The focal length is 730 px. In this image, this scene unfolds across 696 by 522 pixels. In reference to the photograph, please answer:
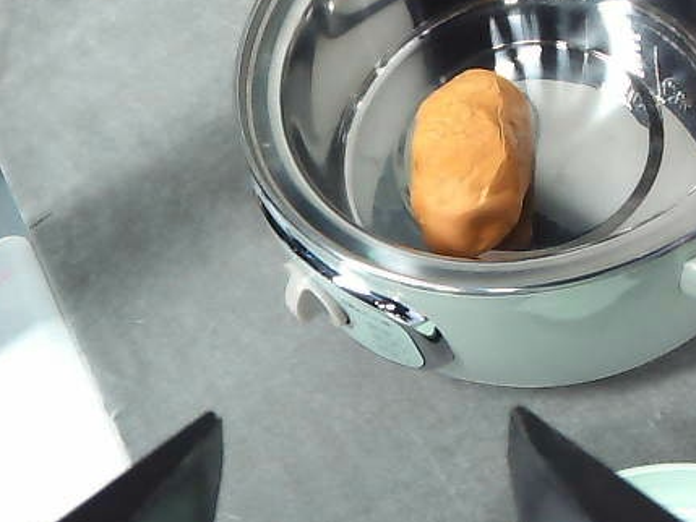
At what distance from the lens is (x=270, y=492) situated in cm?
39.0

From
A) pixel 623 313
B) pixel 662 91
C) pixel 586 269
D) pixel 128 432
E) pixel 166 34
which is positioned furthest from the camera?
pixel 166 34

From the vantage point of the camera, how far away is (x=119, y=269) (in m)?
0.483

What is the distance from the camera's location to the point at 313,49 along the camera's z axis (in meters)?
0.373

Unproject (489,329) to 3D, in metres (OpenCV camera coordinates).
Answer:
(0.055, 0.027, 0.284)

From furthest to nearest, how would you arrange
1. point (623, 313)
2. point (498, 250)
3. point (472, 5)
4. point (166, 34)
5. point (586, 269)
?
point (166, 34) → point (472, 5) → point (498, 250) → point (623, 313) → point (586, 269)

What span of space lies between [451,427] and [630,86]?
0.200 m

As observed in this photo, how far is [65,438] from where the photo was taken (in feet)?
1.438

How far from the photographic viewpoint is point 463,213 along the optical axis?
1.036 ft

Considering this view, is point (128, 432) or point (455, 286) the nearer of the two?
point (455, 286)

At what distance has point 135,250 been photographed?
1.592 ft

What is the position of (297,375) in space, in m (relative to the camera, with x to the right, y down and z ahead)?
(-0.028, 0.064, 0.414)

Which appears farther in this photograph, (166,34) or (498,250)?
(166,34)

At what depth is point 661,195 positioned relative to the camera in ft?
1.159

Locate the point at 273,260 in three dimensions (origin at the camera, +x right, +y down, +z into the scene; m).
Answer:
(-0.046, -0.001, 0.451)

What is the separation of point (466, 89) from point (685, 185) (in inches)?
4.50

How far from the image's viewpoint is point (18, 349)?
47.7 cm

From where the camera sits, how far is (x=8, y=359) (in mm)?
476

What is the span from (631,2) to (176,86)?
31.9cm

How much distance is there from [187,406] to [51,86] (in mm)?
300

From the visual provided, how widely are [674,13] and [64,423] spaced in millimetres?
400

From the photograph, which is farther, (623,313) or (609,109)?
(609,109)

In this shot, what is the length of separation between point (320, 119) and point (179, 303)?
6.12 inches
